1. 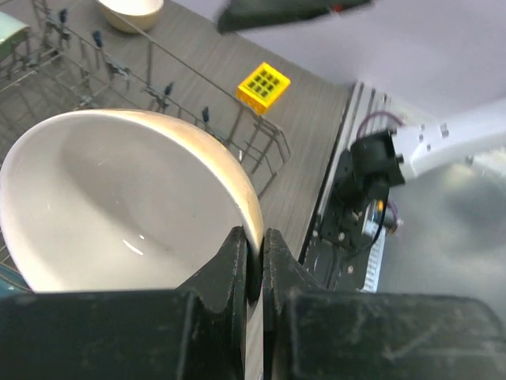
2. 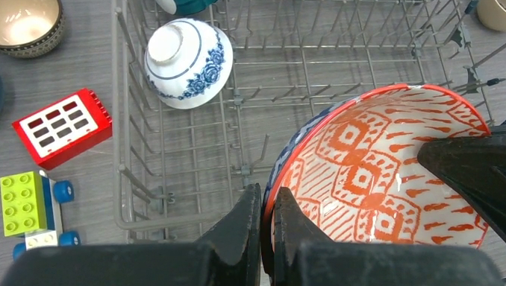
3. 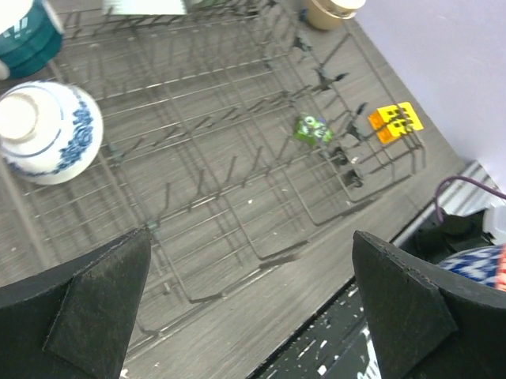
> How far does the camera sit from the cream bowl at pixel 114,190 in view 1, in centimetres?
18.6
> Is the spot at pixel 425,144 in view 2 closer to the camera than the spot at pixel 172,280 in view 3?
yes
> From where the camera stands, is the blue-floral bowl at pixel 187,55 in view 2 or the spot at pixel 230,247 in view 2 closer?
spot at pixel 230,247 in view 2
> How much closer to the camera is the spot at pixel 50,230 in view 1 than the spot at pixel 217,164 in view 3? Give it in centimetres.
36.1
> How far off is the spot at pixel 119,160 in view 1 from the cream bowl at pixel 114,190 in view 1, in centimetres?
2.0
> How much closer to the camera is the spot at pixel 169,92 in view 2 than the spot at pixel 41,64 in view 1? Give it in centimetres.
16.0
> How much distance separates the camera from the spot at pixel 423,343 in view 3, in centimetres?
8.5
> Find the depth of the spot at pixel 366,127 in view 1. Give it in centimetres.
70.7
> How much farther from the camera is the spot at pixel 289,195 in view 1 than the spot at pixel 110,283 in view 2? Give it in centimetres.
54.8
